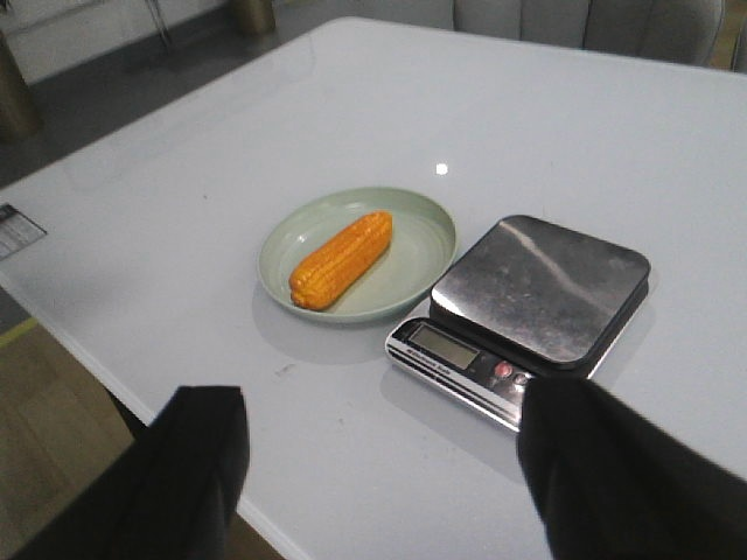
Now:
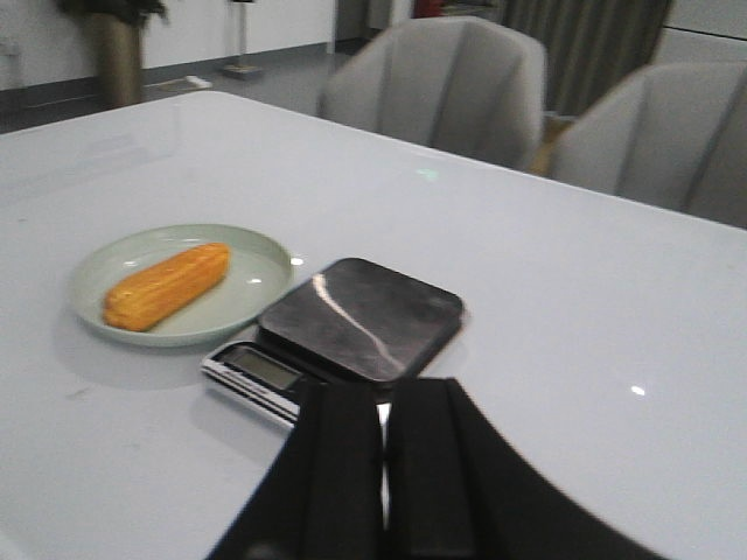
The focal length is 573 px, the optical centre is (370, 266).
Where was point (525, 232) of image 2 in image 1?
[713, 152]
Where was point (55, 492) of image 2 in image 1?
[281, 466]
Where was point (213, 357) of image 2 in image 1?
[393, 335]
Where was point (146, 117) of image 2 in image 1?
[289, 64]
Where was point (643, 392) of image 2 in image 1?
out of view
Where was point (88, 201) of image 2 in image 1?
[254, 169]
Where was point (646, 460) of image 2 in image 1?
out of view
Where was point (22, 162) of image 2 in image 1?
[192, 134]
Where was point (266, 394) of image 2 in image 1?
[449, 374]
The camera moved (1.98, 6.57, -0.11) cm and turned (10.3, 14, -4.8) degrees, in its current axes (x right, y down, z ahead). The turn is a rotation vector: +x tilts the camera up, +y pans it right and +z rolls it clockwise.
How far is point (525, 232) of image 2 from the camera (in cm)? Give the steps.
Match in image 1: (713, 152)
Lens distortion: small
Corrected for the turn = (713, 152) rotated by (-10.3, -14, 4.8) degrees = (544, 283)
Parallax in y = 283 - 232 = 51 px
Pixels from centre = 283 - 266 = 17 px
Depth = (focal length * move down - pixels from centre * move ahead) / parallax = (573 * 6.57 - 17 * (-0.11)) / 51 = (3764.61 - (-1.87)) / 51 = 3766.48 / 51 = 73.9 cm
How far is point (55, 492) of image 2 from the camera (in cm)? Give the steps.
Match in image 1: (281, 466)
Lens distortion: small
Corrected for the turn = (281, 466) rotated by (-10.3, -14, 4.8) degrees = (88, 597)
Parallax in y = 597 - 492 = 105 px
Pixels from centre = 597 - 266 = 331 px
Depth = (focal length * move down - pixels from centre * move ahead) / parallax = (573 * 6.57 - 331 * (-0.11)) / 105 = (3764.61 - (-36.41)) / 105 = 3801.02 / 105 = 36.2 cm
